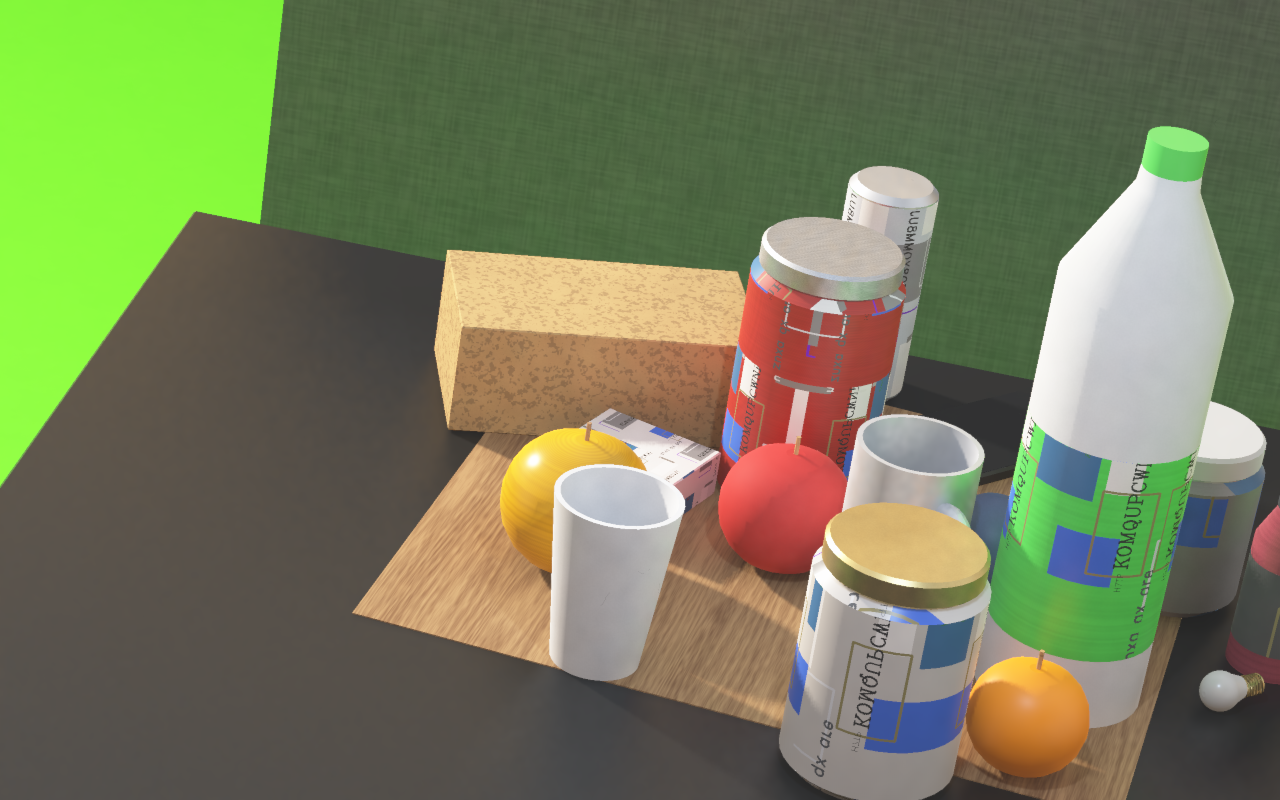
* **distance camera to the bulb near (1228, 689):** 6 ft
* **point (990, 432) compared to the cup near (608, 566), nearer:** the cup near (608, 566)
* **range to the jar near (814, 339):** 7 ft
